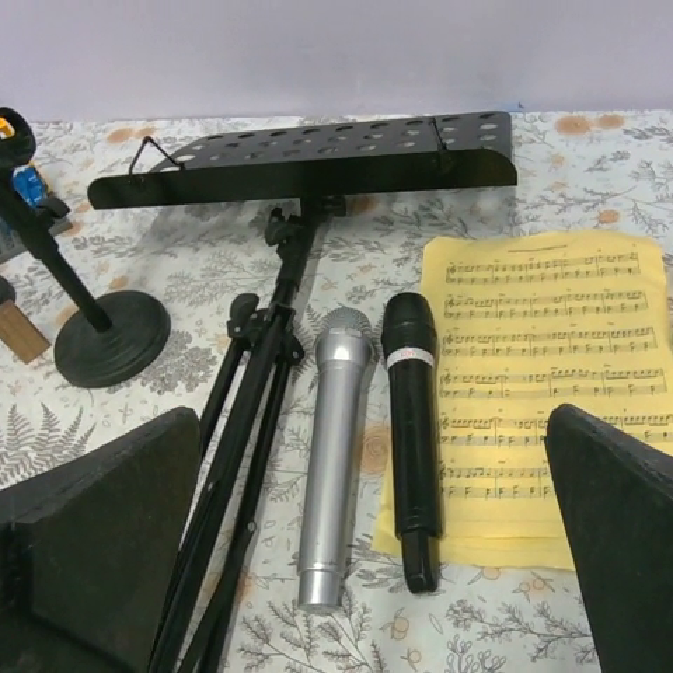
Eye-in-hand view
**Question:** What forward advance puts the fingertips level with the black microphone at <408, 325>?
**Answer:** 0.236 m

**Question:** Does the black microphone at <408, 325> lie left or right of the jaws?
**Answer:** Right

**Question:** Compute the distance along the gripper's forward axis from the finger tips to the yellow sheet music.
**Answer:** 0.281 m

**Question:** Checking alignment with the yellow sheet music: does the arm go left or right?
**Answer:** Right

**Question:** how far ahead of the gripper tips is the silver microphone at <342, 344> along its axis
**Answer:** 0.223 m

